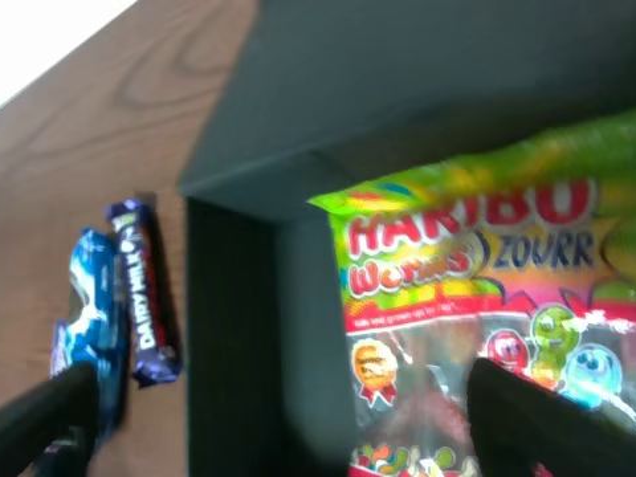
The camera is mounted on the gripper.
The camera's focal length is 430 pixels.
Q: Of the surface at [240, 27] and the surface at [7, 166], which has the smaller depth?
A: The surface at [240, 27].
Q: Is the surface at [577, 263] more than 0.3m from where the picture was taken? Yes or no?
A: No.
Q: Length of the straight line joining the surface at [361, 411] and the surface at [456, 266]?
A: 0.085m.
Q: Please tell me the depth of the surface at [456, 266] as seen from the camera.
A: 0.195m.
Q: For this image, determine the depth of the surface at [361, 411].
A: 0.215m.
